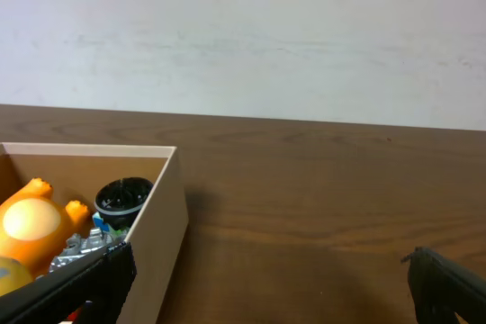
How far apart sideways are the gripper tips and the orange toy seen at (29,228), and in what direction? Answer in a sentence.
The lateral shift required before the jaws line up with the orange toy seen at (29,228) is 20.0cm to the left.
Along the gripper's pointing direction, how far is the fingertip plane from the orange toy seen at (29,228)? Answer in a sentence.
Moving straight along its axis, the tool tip reaches the level of the orange toy seen at (29,228) after 12.3cm.
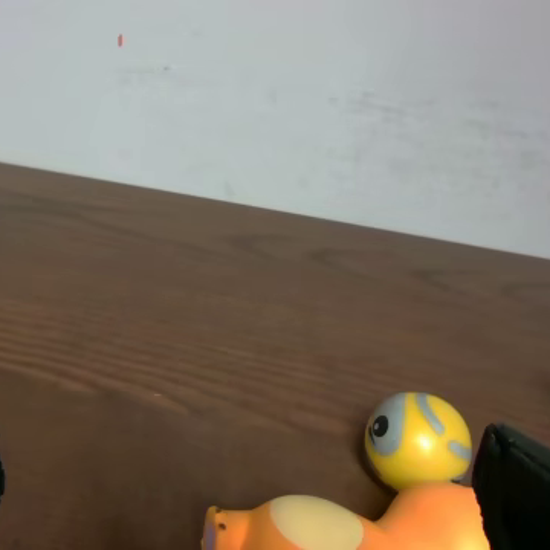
How far apart sideways are the gripper tips and the orange toy, and in what direction? Answer in a sentence.
The lateral shift required before the jaws line up with the orange toy is 8.8cm to the right.
Along the gripper's pointing direction, how far is the fingertip plane from the ball? Answer in a sentence.
Moving straight along its axis, the tool tip reaches the level of the ball after 12.9cm.
